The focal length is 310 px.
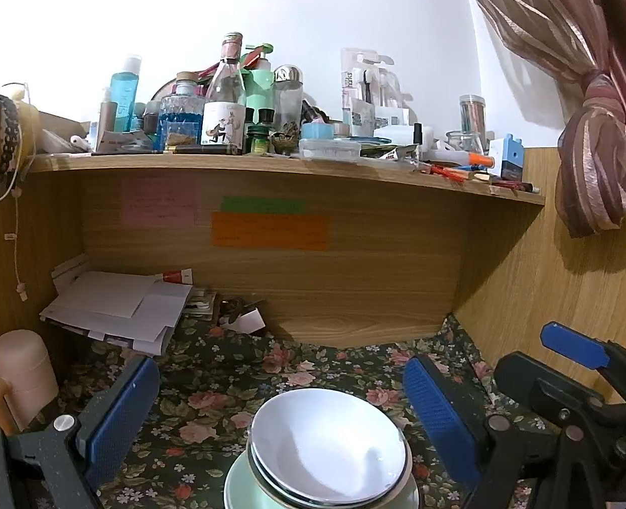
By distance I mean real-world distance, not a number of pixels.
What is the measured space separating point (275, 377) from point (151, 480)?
27.6cm

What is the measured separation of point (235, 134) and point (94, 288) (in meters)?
0.327

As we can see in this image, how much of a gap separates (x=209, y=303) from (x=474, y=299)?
51.7 centimetres

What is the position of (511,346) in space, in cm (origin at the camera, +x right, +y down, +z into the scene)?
(35.9, 15.5, 44.7)

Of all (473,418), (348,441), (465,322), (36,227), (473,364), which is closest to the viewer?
(473,418)

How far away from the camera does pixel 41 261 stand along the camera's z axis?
1.071 feet

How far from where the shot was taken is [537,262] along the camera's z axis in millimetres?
409

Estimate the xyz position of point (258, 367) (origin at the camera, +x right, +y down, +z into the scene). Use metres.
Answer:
(-0.092, 0.195, 0.500)

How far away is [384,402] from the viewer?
0.441 meters

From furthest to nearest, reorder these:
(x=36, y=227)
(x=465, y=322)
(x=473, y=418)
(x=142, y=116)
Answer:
(x=465, y=322)
(x=142, y=116)
(x=36, y=227)
(x=473, y=418)

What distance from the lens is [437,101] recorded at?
564 millimetres

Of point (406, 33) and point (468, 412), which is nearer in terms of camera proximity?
point (468, 412)

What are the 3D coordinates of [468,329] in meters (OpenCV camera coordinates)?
(0.335, 0.154, 0.584)

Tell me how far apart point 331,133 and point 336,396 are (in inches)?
11.02

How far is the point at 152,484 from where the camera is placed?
8.92 inches

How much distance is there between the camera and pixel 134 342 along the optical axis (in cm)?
33.0

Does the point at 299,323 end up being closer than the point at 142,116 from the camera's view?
No

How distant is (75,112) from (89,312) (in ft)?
1.302

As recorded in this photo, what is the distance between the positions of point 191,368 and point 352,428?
0.270 metres

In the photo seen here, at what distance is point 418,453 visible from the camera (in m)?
0.316

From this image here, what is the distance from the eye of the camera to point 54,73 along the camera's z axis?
37.9cm

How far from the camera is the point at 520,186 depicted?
386 millimetres
